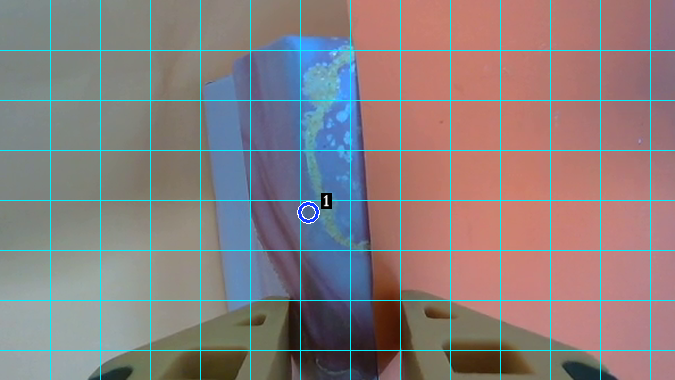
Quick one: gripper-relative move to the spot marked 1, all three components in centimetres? 0.6 left / 2.7 up / 0.3 back
